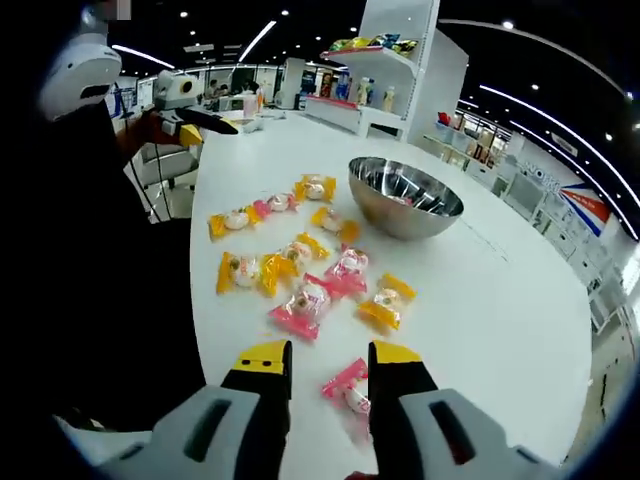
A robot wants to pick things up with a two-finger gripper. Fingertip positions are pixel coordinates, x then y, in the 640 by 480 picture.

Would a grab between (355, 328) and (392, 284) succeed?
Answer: No

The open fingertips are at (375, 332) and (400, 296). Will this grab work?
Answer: Yes

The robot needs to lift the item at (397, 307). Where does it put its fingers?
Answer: [[363, 327], [404, 302]]

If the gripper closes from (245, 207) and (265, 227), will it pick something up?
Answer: Yes

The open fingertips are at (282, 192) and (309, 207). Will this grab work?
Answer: No

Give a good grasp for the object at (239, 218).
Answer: [[234, 208], [266, 232]]

